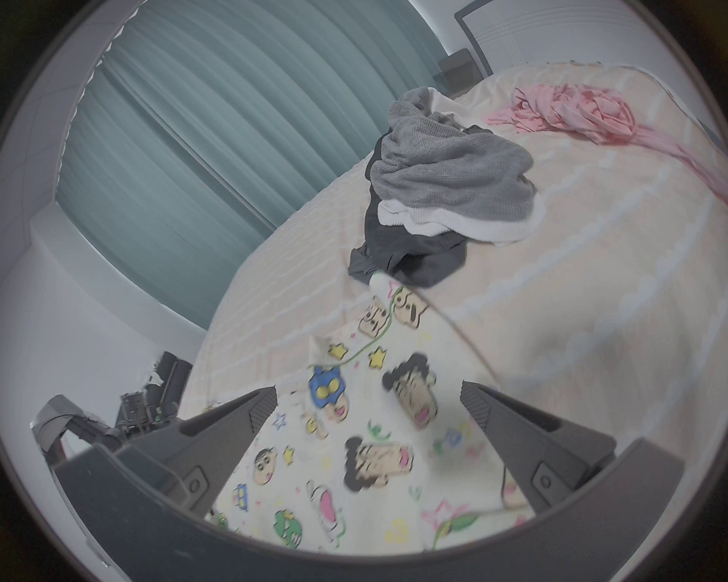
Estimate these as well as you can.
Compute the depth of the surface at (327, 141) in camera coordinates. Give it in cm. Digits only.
102.6
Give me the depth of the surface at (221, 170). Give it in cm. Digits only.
99.1
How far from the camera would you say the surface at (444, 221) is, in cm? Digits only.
21.3
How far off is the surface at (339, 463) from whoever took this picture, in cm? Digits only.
13.3
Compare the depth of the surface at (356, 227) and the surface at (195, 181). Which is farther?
surface at (195, 181)
